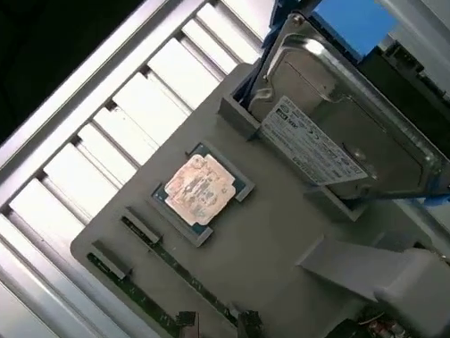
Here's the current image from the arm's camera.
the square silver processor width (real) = 5cm
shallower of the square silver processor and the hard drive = the hard drive
